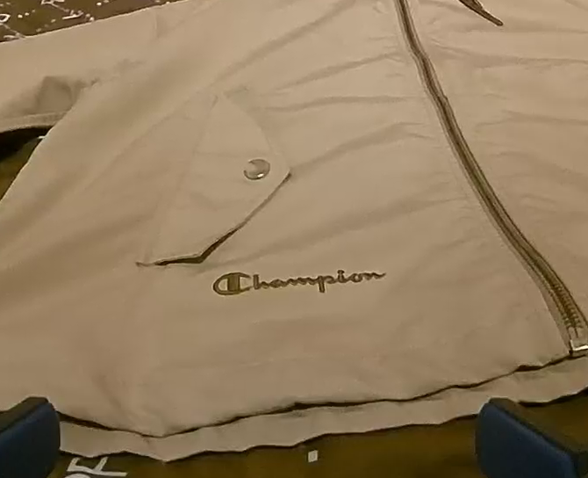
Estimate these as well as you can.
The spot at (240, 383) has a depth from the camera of 249 mm.
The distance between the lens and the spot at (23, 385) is 247 mm.
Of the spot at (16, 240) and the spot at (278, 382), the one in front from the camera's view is the spot at (278, 382).
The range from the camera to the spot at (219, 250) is 329 mm.
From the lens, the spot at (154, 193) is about 367 mm away.
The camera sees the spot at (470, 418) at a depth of 225 mm.
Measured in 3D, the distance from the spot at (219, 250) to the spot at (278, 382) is 100 mm.
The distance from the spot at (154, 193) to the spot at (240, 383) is 155 mm.
